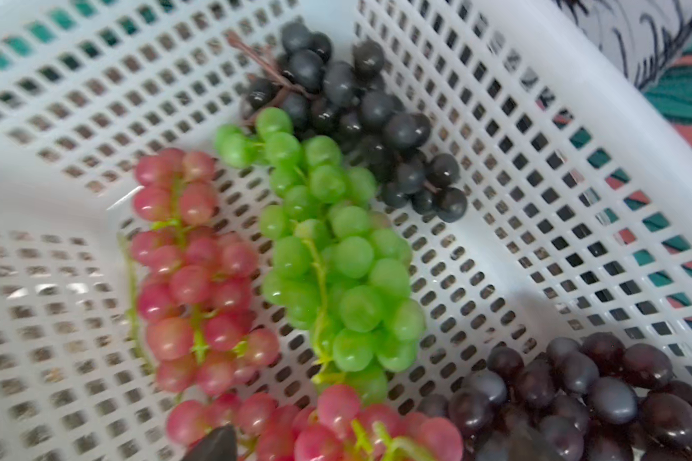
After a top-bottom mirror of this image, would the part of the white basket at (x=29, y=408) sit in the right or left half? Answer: left
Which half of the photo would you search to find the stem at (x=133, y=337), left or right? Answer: left
